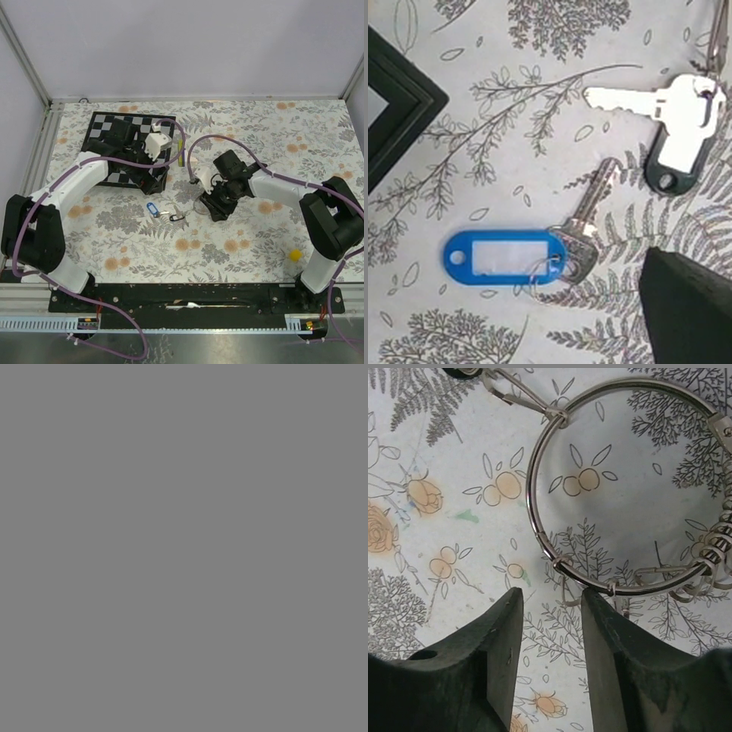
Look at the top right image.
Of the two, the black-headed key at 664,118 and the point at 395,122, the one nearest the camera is the point at 395,122.
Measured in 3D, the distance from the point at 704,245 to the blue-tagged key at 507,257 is 82 millimetres.
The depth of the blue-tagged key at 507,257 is 258 millimetres.
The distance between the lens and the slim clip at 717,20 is 260 millimetres.
